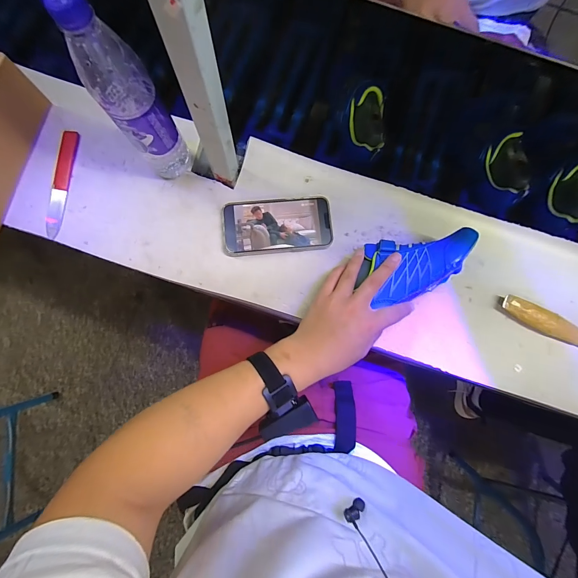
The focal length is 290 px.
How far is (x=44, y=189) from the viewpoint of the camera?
44.4 centimetres

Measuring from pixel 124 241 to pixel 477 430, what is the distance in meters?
1.245

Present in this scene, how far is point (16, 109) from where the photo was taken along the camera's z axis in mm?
411

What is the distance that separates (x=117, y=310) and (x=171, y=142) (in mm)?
942

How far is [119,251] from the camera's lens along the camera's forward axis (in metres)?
0.433

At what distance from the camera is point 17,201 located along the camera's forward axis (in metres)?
0.442

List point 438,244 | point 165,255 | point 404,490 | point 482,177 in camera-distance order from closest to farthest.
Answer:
1. point 404,490
2. point 438,244
3. point 165,255
4. point 482,177

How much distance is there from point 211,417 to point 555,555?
1.463 meters

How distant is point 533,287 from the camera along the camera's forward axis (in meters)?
0.461

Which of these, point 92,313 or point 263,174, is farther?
point 92,313

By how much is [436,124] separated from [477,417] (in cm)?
98.0

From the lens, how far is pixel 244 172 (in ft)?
1.514

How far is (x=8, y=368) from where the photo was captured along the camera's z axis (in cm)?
110.2

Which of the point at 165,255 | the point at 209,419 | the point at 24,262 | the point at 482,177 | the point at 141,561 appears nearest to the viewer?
the point at 141,561

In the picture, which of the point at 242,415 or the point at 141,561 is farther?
the point at 242,415

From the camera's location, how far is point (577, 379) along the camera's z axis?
0.441m

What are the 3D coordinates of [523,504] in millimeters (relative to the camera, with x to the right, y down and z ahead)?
(815, 750, 1023)

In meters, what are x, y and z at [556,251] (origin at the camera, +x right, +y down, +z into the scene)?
(0.426, -0.060, 0.468)

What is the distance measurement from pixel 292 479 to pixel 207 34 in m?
0.482

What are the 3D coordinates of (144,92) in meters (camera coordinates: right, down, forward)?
(-0.158, -0.216, 0.322)

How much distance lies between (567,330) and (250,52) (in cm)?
74.0

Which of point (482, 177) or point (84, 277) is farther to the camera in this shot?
point (84, 277)

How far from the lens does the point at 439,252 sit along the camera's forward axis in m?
0.378
